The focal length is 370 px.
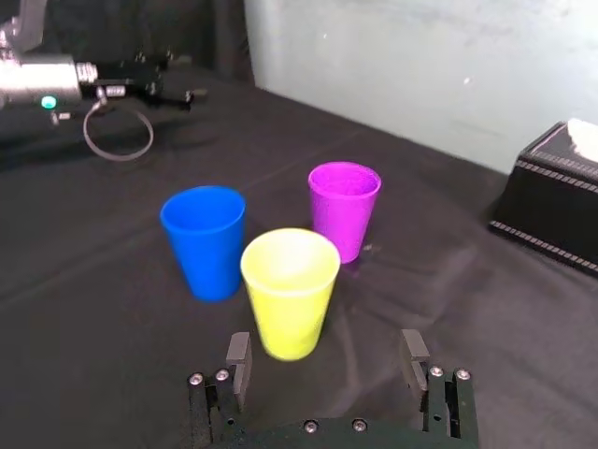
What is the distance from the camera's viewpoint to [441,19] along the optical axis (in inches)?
28.99

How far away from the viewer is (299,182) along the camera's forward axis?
1.587 feet

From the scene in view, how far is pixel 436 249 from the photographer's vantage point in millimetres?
382

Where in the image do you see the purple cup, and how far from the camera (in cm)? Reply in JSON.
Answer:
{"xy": [345, 207], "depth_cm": 30.7}

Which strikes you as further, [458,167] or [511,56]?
[511,56]

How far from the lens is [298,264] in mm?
262

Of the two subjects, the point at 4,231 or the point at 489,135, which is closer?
the point at 4,231

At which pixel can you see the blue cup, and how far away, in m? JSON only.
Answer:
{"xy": [205, 241], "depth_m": 0.266}

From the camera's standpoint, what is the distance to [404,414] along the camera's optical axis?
0.244 m

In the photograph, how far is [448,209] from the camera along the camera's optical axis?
0.443m

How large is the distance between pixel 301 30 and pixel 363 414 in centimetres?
101.6

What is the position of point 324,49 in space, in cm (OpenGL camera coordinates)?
(5.8, 48.1, -97.2)

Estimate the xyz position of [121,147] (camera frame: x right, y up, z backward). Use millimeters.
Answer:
(-271, 124, -548)

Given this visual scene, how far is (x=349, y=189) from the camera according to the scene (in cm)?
36.8

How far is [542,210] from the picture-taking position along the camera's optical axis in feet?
1.186

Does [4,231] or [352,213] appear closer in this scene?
[352,213]

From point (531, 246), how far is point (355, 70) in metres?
0.700

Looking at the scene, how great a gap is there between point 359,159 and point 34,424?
46.3 centimetres

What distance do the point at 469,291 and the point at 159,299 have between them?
0.910 ft

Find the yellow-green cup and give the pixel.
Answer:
(291, 291)
